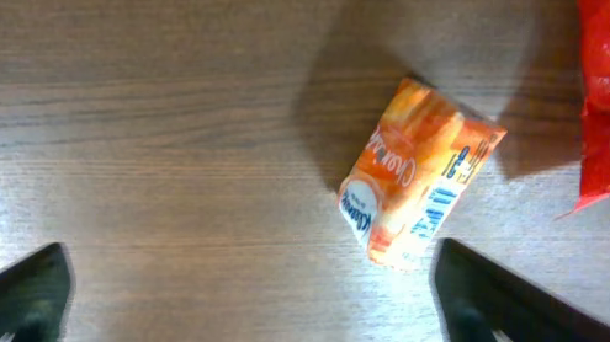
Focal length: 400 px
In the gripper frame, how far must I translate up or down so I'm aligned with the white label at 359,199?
down by 46 mm
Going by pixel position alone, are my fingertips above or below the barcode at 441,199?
below
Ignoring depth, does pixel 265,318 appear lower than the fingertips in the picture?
yes
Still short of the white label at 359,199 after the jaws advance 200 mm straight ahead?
no
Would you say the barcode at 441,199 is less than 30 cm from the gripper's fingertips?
yes
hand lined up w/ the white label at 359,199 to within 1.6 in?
no
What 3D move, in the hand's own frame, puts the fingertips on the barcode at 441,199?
right by 77 mm / down by 28 mm / forward by 61 mm
